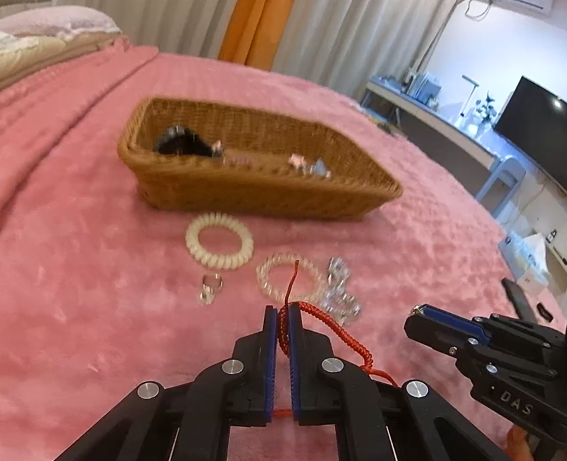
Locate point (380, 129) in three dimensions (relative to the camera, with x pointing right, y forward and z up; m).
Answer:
(0.367, 0.938, 0.386)

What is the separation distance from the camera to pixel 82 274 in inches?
5.64

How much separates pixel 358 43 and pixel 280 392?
94.69 inches

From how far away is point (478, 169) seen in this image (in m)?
1.350

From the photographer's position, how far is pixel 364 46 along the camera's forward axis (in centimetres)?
180.8

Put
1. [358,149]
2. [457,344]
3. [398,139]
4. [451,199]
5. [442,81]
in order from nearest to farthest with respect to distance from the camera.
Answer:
[457,344], [358,149], [451,199], [398,139], [442,81]

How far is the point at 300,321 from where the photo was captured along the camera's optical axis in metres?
0.104

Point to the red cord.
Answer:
(344, 335)

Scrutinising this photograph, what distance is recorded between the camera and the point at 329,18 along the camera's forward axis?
160.7 centimetres

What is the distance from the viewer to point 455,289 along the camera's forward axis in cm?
27.8

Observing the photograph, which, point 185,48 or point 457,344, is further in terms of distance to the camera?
point 185,48

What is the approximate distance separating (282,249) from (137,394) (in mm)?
181

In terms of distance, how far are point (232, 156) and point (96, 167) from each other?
163mm

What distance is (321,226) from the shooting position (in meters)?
0.280

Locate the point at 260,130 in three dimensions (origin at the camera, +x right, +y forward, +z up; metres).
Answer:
(-0.031, 0.352, 0.137)

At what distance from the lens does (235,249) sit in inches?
8.41

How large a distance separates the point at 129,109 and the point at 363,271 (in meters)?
0.428

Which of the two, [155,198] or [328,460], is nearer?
[328,460]
